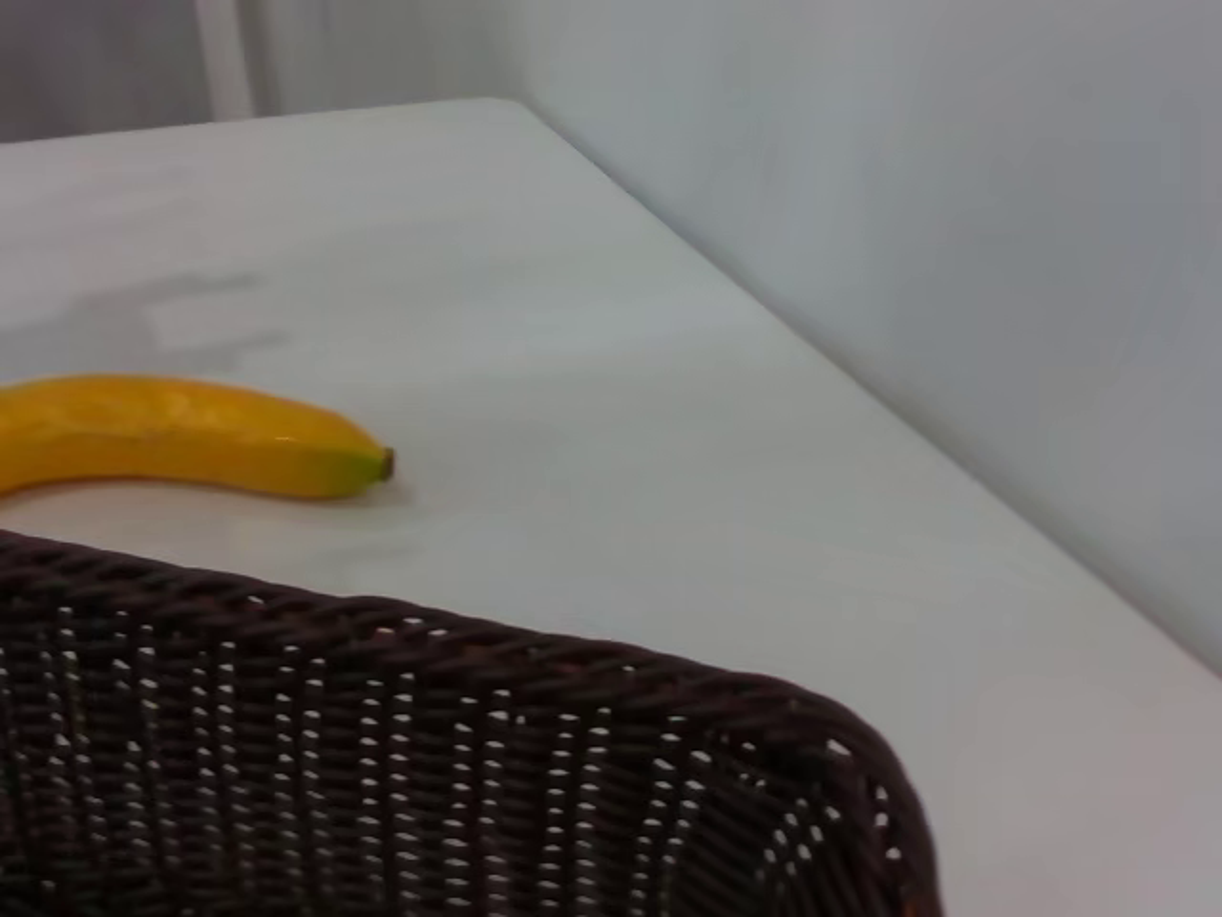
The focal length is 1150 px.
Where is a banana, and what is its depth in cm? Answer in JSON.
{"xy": [172, 436], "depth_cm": 45.4}
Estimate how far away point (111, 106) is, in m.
1.395
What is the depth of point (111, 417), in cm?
45.3
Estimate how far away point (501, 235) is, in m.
0.646
